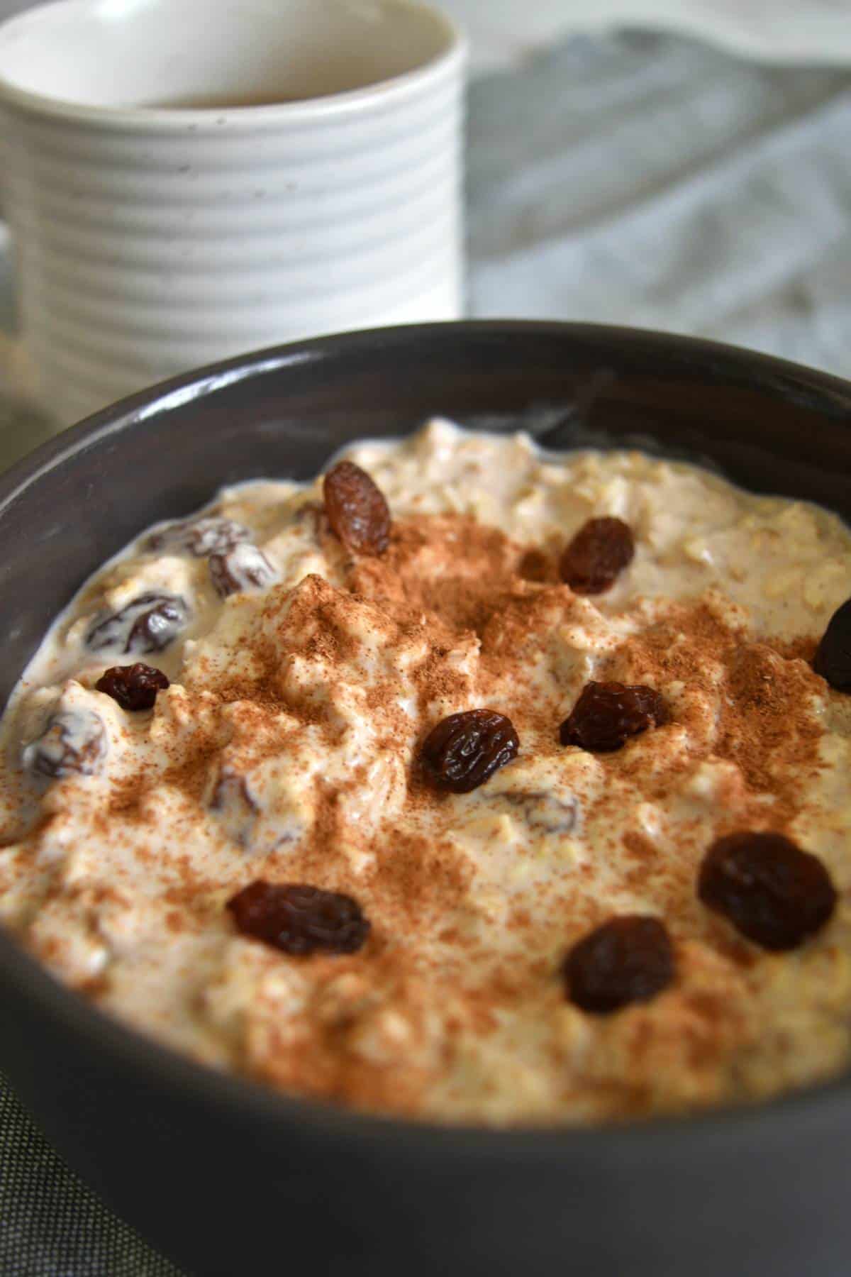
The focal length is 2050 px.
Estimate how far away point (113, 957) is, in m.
0.225
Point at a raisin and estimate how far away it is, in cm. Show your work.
Pixel: (300, 919)
Edge pixels: (227, 904), (369, 931)
Size in pixels = sqrt((369 - 227)**2 + (931 - 904)**2) = 145 px
Real size ~ 1.6 cm
Distance = focal length * real size / size in pixels = 2050 * 1.6 / 145 = 22.6 cm
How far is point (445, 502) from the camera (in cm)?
30.1
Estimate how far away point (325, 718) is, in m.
0.258
